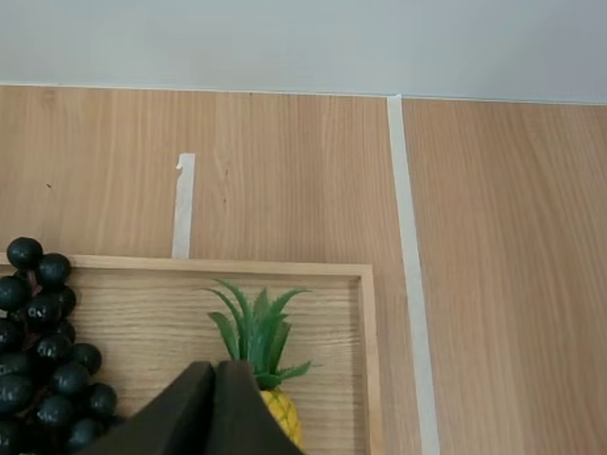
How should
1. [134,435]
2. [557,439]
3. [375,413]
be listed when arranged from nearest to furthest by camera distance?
[134,435], [375,413], [557,439]

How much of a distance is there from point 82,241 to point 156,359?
0.338 ft

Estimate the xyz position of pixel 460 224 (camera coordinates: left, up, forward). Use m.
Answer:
(-0.116, 0.002, 0.386)

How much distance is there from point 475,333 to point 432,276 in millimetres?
48

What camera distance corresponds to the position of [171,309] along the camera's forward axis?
1.085 feet

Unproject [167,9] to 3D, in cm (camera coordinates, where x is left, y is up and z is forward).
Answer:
(8.9, 14.3, 33.4)

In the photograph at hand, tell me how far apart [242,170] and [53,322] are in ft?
0.560

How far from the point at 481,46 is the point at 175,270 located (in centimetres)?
26.8

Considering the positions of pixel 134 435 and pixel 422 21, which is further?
pixel 422 21

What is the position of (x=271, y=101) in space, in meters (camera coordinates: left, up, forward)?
(0.026, 0.101, 0.412)

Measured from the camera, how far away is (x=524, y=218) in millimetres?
393

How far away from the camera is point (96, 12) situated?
1.093 ft

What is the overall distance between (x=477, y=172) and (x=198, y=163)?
21.6cm

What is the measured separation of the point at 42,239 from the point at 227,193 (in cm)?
13.4

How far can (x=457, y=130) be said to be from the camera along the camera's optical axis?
1.372ft

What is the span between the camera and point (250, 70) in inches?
15.43

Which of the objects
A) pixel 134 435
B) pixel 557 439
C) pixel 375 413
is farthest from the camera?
pixel 557 439

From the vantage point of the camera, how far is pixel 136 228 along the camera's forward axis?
359mm

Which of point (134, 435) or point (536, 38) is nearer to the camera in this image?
point (134, 435)

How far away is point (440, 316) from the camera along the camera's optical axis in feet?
1.172

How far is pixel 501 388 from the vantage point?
342mm

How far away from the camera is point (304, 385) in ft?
1.056

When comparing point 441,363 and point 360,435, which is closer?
point 360,435
